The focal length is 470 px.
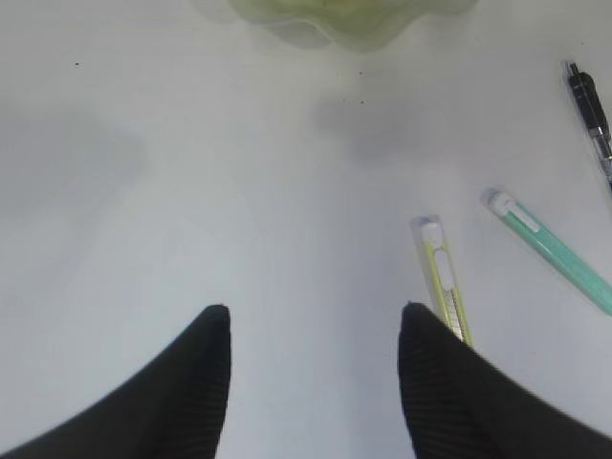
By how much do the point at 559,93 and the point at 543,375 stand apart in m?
0.209

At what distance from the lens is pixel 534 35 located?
1.178ft

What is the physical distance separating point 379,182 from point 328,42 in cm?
10.7

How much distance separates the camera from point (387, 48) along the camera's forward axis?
1.135 ft

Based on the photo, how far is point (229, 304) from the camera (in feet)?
1.058

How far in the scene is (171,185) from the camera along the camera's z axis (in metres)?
0.323

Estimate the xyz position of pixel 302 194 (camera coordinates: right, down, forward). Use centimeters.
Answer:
(-0.3, -1.4, 33.2)

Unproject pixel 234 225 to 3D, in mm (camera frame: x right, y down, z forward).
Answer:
(-50, 8, 326)

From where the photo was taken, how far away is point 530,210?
1.146 feet

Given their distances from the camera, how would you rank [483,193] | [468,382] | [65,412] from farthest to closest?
1. [483,193]
2. [65,412]
3. [468,382]

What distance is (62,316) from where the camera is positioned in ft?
1.020

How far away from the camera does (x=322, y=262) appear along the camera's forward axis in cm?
33.1

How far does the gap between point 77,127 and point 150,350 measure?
0.516 ft

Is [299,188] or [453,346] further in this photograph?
[299,188]

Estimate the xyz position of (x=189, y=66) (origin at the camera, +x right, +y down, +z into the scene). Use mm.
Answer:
(-81, -103, 330)

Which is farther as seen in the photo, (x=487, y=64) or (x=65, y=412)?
(x=487, y=64)

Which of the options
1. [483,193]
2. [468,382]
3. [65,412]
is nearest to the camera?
[468,382]

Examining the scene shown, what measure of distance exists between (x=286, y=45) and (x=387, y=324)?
212mm

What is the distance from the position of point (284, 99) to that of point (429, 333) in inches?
10.31

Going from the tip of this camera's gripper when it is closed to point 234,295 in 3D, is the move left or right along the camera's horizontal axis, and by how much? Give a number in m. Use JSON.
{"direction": "left", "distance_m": 0.051}

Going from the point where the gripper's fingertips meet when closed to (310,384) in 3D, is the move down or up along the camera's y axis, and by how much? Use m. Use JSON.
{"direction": "down", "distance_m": 0.086}

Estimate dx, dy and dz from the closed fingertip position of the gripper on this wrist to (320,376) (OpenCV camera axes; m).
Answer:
(0.008, 0.080, 0.205)

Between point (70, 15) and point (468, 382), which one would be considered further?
point (70, 15)

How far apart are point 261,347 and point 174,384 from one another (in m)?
0.249

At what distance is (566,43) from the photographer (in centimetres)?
36.2

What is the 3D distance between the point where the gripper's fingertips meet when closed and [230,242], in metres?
0.212

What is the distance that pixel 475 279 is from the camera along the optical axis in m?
0.341
